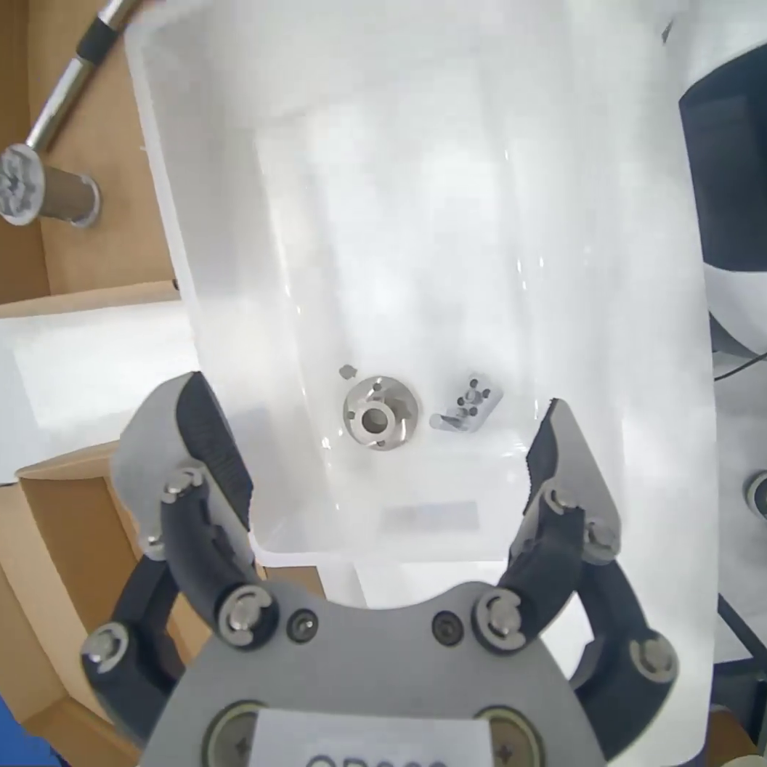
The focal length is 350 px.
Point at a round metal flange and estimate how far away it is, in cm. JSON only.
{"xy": [378, 422], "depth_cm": 25.1}
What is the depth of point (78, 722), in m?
0.346
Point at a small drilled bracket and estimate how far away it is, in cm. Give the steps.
Location: (467, 411)
Endpoints: (447, 430), (492, 384)
Span in pixels = sqrt((492 - 447)^2 + (430 - 384)^2) = 64 px
Physical span ≈ 4.5 cm
Depth = focal length * physical span / span in pixels = 350 * 4.5 / 64 = 24.6 cm
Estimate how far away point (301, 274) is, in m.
0.250
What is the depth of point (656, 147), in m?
0.185
